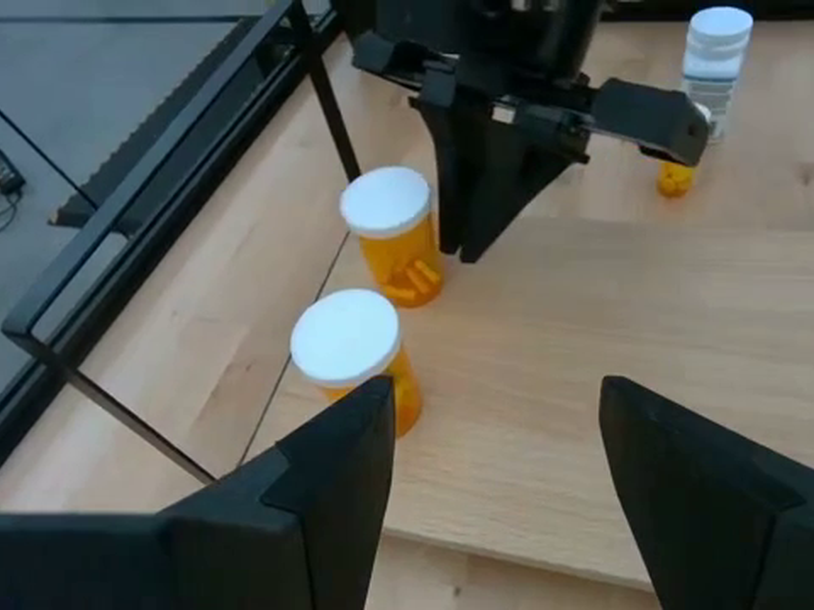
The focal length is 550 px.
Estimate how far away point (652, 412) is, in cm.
8.6
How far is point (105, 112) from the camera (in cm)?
244.9
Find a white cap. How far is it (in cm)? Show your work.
Pixel: (345, 338)
Opposite edges: (292, 338), (399, 338)
Span in pixels = 399 − 292 = 107 px
Actual span ≈ 4.5 cm
Depth = focal length × actual span / span in pixels = 550 × 4.5 / 107 = 23.1 cm
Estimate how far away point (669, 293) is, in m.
0.288
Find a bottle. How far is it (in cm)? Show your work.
Pixel: (718, 36)
Opposite edges: (684, 65), (739, 78)
Span in pixels = √((739 − 684)² + (78 − 65)²) = 57 px
Actual span ≈ 3.7 cm
Depth = focal length × actual span / span in pixels = 550 × 3.7 / 57 = 35.7 cm
